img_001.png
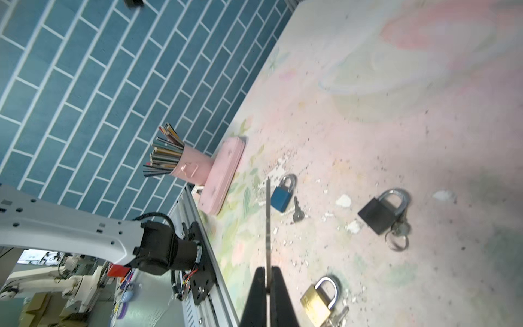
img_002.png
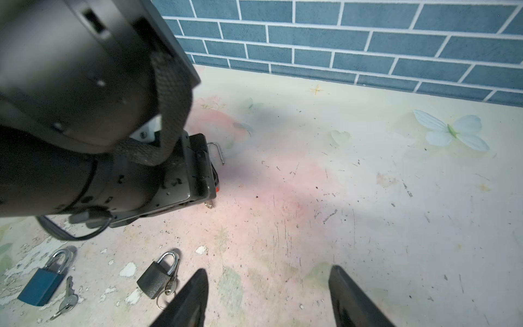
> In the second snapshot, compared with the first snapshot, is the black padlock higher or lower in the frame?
lower
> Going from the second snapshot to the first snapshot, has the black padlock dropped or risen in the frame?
risen
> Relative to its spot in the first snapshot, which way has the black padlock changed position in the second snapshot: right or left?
left
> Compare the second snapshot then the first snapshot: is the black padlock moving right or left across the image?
right
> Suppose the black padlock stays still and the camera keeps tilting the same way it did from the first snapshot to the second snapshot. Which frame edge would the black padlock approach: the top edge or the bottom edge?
the bottom edge
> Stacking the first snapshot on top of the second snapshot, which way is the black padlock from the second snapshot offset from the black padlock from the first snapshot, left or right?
left
